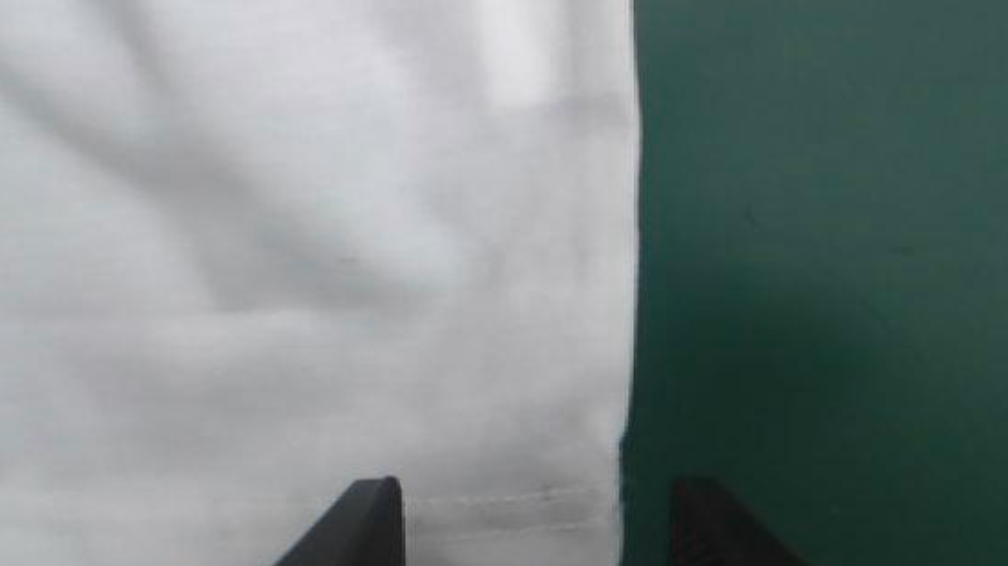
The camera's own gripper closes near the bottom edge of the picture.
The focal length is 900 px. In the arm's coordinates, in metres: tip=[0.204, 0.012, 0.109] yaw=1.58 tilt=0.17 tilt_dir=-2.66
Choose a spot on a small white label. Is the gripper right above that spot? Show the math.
Small white label: at (521, 39)
Going straight down, the gripper lands at: (539, 458)
Gap right in the image ≈ -0.005 m
Gap up in the image ≈ 0.068 m
Image right, in the arm's axes = (cos(yaw), sin(yaw)) = (cos(1.58), sin(1.58)) = (-0.009, 1.000)
Image up, in the arm's axes = (-sin(yaw), cos(yaw)) = (-1.000, -0.009)
Move = gap right × image right + gap up × image up = -0.005 × (-0.009, 1.000) + 0.068 × (-1.000, -0.009) = (-0.068, -0.006) m
Target = tip + move = (0.204, 0.012) + (-0.068, -0.006) = (0.136, 0.006) m
Distance to move = √((-0.068)² + (-0.006)²) = 0.068 m
Lined up (within 0.02 m)? 0.068 ≥ 0.02, so no
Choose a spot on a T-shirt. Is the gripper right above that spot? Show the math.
T-shirt: at (304, 240)
Going straight down, the gripper lands at: (539, 458)
Gap right in the image ≈ -0.039 m
Gap up in the image ≈ 0.036 m
Image right, in the arm's axes = (cos(yaw), sin(yaw)) = (cos(1.58), sin(1.58)) = (-0.009, 1.000)
Image up, in the arm's axes = (-sin(yaw), cos(yaw)) = (-1.000, -0.009)
Move = gap right × image right + gap up × image up = -0.039 × (-0.009, 1.000) + 0.036 × (-1.000, -0.009) = (-0.036, -0.039) m
Target = tip + move = (0.204, 0.012) + (-0.036, -0.039) = (0.168, -0.027) m
Distance to move = √((-0.036)² + (-0.039)²) = 0.053 m
Lined up (within 0.02 m)? 0.053 ≥ 0.02, so no
